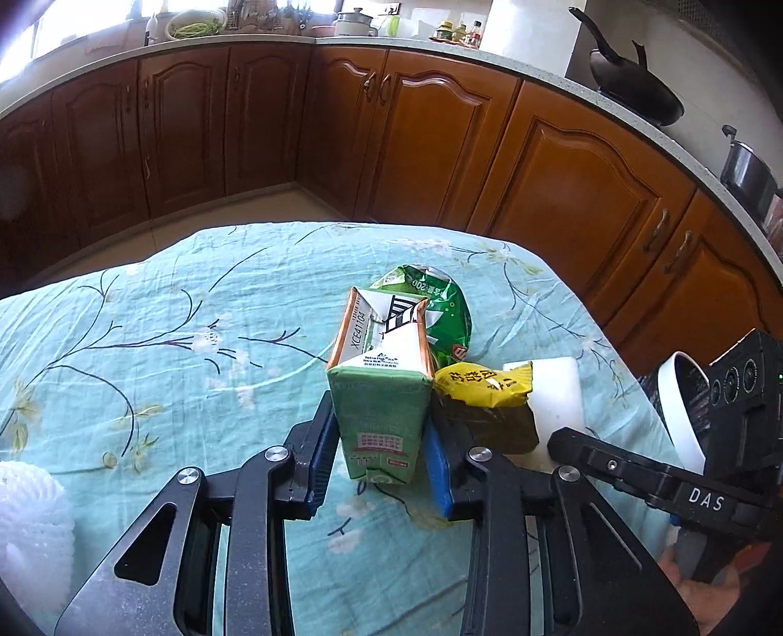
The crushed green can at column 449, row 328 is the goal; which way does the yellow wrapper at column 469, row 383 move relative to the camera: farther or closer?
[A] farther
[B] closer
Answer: A
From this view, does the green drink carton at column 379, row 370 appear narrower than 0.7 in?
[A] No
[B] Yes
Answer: A
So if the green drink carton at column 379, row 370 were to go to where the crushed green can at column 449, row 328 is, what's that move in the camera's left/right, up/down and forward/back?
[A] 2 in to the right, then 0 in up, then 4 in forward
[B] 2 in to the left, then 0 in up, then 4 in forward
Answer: A
